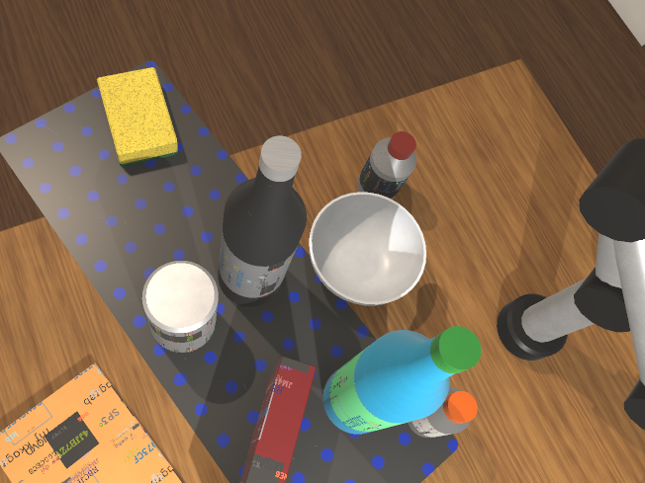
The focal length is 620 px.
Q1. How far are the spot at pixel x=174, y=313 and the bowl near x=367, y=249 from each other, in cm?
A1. 27.3

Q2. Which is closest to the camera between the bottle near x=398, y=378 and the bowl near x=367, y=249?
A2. bottle

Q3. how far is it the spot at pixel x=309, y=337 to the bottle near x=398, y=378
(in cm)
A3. 23.8

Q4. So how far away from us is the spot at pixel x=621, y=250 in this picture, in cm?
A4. 52.7

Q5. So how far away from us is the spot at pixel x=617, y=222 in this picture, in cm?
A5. 50.5

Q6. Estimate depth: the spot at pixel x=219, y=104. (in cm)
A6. 170.5

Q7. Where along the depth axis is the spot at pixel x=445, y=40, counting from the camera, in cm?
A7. 193.3

